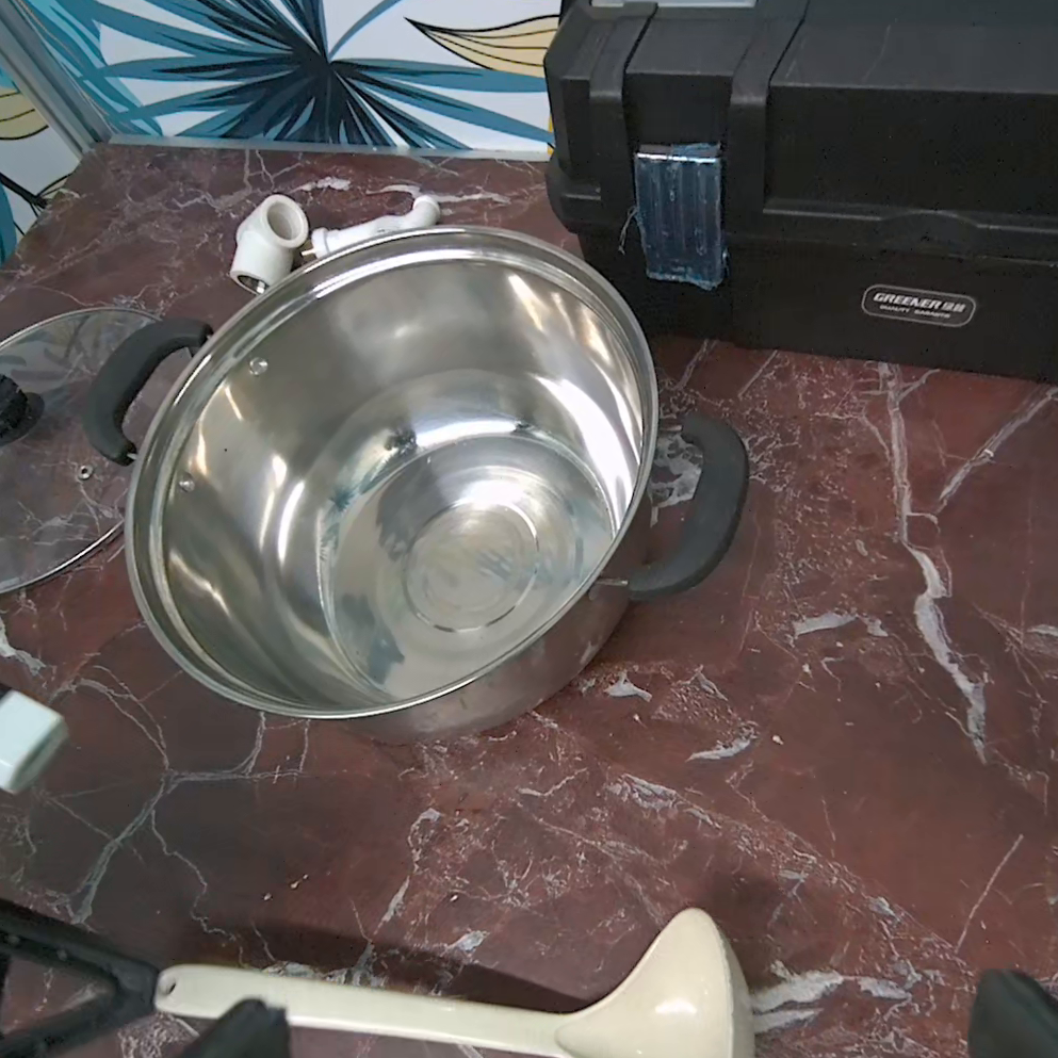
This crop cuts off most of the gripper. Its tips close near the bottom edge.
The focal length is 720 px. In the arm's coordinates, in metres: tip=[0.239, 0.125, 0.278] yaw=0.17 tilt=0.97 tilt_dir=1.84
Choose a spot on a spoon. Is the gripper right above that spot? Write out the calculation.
Spoon: at (661, 1043)
Where the gripper would land: (701, 1014)
Gap right in the picture ≈ -0.018 m
Gap up in the picture ≈ -0.010 m
Picture right, in the arm's axes = (cos(yaw), sin(yaw)) = (cos(0.17), sin(0.17)) = (0.986, 0.169)
Picture up, in the arm's axes = (-sin(yaw), cos(yaw)) = (-0.169, 0.986)
Move = gap right × picture right + gap up × picture up = -0.018 × (0.986, 0.169) + (-0.010) × (-0.169, 0.986) = (-0.016, -0.013) m
Goal = tip + move = (0.239, 0.125) + (-0.016, -0.013) = (0.223, 0.112) m
Length of the move = √((-0.016)² + (-0.013)²) = 0.021 m
Lined up (within 0.02 m)? 0.021 ≥ 0.02, so no
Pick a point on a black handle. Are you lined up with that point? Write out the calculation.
Black handle: at (128, 368)
Where the gripper would land: (701, 1014)
Gap right in the picture ≈ -0.284 m
Gap up in the picture ≈ 0.274 m
Picture right, in the arm's axes = (cos(yaw), sin(yaw)) = (cos(0.17), sin(0.17)) = (0.986, 0.169)
Picture up, in the arm's axes = (-sin(yaw), cos(yaw)) = (-0.169, 0.986)
Move = gap right × picture right + gap up × picture up = -0.284 × (0.986, 0.169) + 0.274 × (-0.169, 0.986) = (-0.326, 0.222) m
Goal = tip + move = (0.239, 0.125) + (-0.326, 0.222) = (-0.087, 0.347) m
Length of the move = √((-0.326)² + 0.222²) = 0.394 m
Lined up (within 0.02 m)? 0.394 ≥ 0.02, so no
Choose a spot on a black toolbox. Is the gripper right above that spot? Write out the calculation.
Black toolbox: at (966, 137)
Where the gripper would land: (701, 1014)
Gap right in the picture ≈ 0.137 m
Gap up in the picture ≈ 0.324 m
Picture right, in the arm's axes = (cos(yaw), sin(yaw)) = (cos(0.17), sin(0.17)) = (0.986, 0.169)
Picture up, in the arm's axes = (-sin(yaw), cos(yaw)) = (-0.169, 0.986)
Move = gap right × picture right + gap up × picture up = 0.137 × (0.986, 0.169) + 0.324 × (-0.169, 0.986) = (0.080, 0.343) m
Goal = tip + move = (0.239, 0.125) + (0.080, 0.343) = (0.319, 0.468) m
Length of the move = √(0.080² + 0.343²) = 0.352 m
Lined up (within 0.02 m)? 0.352 ≥ 0.02, so no
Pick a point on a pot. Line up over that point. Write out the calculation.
Pot: at (384, 506)
Where the gripper would land: (701, 1014)
Gap right in the picture ≈ -0.196 m
Gap up in the picture ≈ 0.267 m
Picture right, in the arm's axes = (cos(yaw), sin(yaw)) = (cos(0.17), sin(0.17)) = (0.986, 0.169)
Picture up, in the arm's axes = (-sin(yaw), cos(yaw)) = (-0.169, 0.986)
Move = gap right × picture right + gap up × picture up = -0.196 × (0.986, 0.169) + 0.267 × (-0.169, 0.986) = (-0.238, 0.230) m
Goal = tip + move = (0.239, 0.125) + (-0.238, 0.230) = (0.001, 0.355) m
Length of the move = √((-0.238)² + 0.230²) = 0.331 m
Lined up before the move (within 0.02 m)? 0.331 ≥ 0.02, so no
